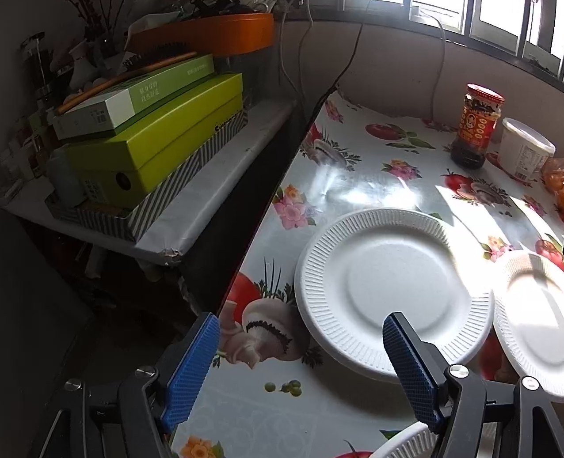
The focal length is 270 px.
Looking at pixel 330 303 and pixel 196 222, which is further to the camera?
pixel 196 222

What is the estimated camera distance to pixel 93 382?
0.671 m

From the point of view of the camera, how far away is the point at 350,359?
0.534ft

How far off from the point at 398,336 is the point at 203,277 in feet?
1.027

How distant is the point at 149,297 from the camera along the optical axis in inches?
21.12

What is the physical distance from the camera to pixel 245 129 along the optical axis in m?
0.472

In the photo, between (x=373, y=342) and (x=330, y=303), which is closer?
(x=373, y=342)

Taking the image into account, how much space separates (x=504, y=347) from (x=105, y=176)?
44.2cm

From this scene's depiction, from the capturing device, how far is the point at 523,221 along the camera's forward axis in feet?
0.887

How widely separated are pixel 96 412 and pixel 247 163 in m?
0.374

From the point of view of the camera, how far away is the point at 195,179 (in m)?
0.360

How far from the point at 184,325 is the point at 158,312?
6.9 cm

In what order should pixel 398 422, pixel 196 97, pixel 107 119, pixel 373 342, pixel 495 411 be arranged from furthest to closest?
pixel 196 97, pixel 107 119, pixel 373 342, pixel 398 422, pixel 495 411

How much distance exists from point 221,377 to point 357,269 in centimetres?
14.6

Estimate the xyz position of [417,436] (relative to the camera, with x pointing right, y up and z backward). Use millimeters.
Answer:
(84, -131, -118)

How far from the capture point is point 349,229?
25.7 cm

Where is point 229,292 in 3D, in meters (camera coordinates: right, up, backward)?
(-0.041, -0.048, -0.204)

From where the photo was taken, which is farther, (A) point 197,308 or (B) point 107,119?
(A) point 197,308

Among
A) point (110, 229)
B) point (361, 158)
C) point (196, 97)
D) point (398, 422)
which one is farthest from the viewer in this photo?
point (361, 158)

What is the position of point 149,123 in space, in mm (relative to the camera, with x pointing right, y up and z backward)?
(-149, 119, -262)

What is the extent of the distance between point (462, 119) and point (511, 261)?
256 millimetres

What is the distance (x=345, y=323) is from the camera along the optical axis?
0.193 m

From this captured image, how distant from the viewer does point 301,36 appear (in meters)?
0.479
